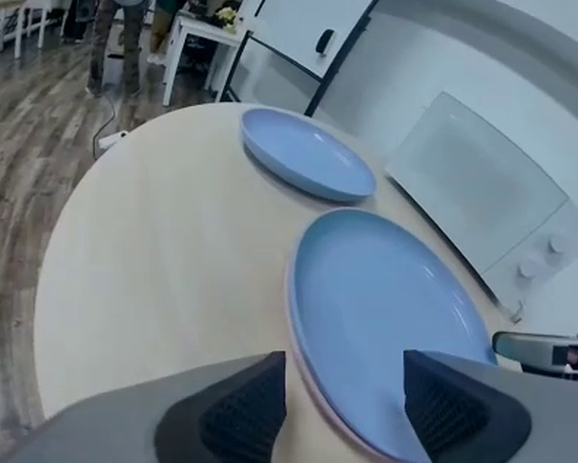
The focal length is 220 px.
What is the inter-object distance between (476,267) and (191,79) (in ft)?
11.680

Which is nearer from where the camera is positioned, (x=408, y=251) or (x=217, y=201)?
(x=408, y=251)

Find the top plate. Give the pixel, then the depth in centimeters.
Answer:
(380,312), 14.1 centimeters

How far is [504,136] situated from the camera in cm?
28.4

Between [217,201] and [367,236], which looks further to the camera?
[217,201]

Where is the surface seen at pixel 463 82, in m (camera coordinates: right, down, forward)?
(0.651, -0.626, 0.608)

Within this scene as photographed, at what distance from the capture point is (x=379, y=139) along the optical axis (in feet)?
3.179

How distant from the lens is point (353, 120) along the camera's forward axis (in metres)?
1.094

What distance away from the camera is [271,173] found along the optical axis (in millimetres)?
300

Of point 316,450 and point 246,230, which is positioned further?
point 246,230

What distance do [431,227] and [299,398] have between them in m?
0.473

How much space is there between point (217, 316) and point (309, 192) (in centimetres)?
20.0

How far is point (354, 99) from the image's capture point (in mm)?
1074

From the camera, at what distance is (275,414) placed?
0.079 m

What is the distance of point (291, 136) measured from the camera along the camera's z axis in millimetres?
407

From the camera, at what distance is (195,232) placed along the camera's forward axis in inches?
7.45

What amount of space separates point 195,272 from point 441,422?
171 mm

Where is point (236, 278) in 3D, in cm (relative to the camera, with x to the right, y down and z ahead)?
(-4.2, 3.7, 17.4)
